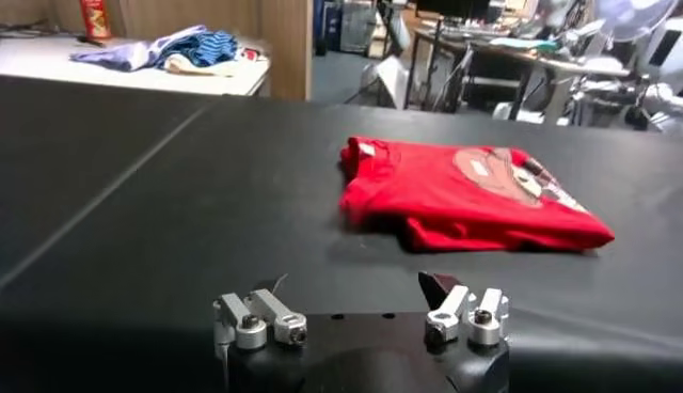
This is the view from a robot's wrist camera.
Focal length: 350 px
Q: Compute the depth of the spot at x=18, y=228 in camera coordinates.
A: 12.2 in
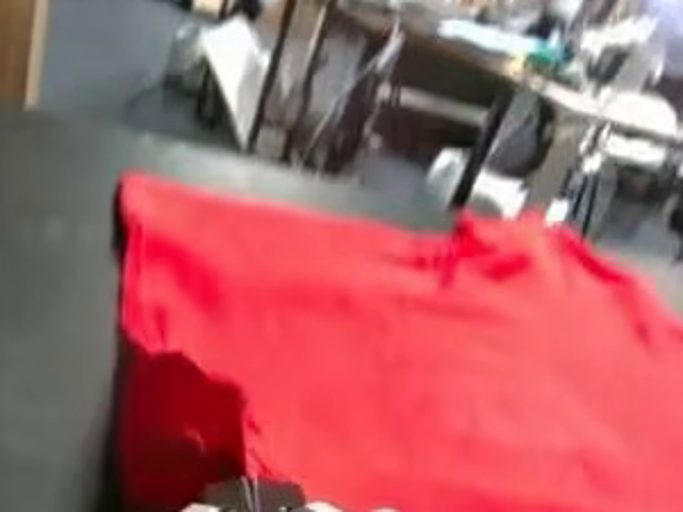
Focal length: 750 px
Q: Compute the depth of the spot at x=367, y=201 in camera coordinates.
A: 28.0 in
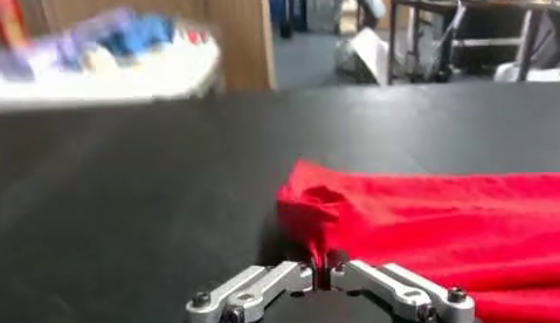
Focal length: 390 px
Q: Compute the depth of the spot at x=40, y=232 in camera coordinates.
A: 10.8 in
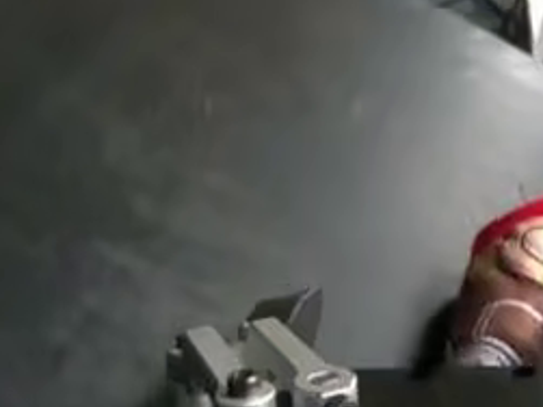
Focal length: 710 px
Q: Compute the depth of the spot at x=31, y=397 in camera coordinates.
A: 7.2 in
